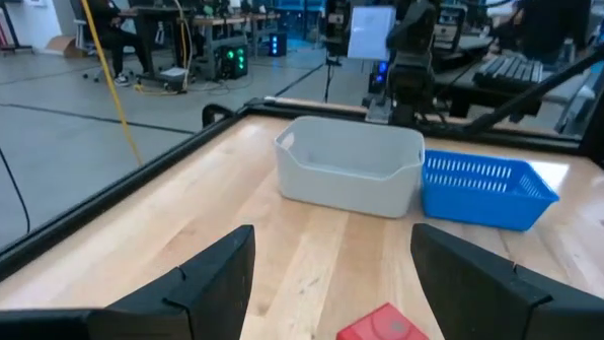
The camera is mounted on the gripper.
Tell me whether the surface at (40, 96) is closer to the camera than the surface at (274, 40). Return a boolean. true
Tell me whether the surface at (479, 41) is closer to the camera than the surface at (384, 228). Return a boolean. false
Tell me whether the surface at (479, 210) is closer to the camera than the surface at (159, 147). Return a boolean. true
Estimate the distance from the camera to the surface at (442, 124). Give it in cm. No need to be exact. 72 centimetres
